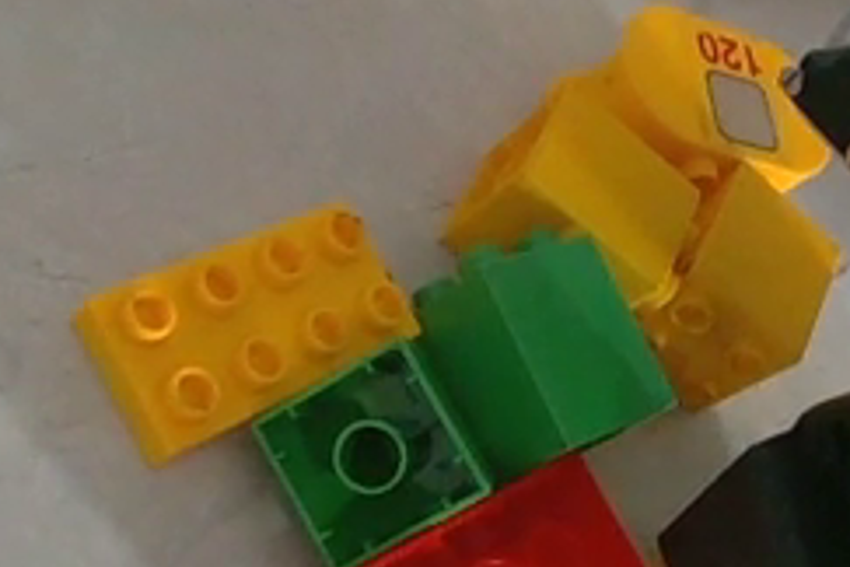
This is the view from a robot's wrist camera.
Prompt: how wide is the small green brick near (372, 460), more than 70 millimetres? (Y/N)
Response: N.

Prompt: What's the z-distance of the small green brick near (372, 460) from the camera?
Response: 24.8 centimetres.

